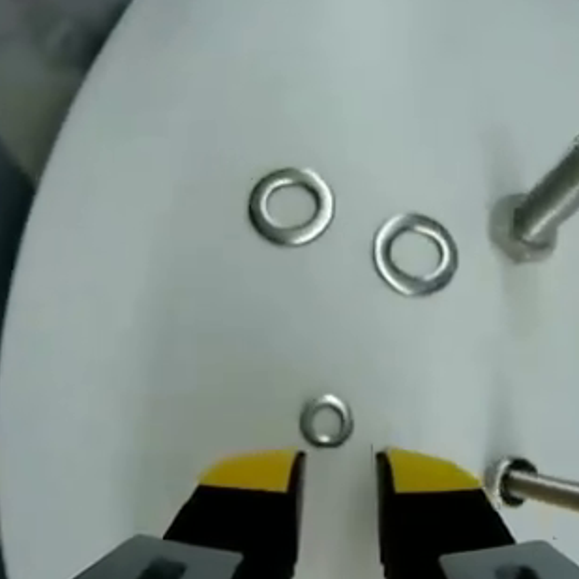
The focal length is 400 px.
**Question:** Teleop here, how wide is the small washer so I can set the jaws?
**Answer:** roughly 1.9 centimeters

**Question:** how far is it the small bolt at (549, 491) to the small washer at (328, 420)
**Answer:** roughly 8.1 centimeters

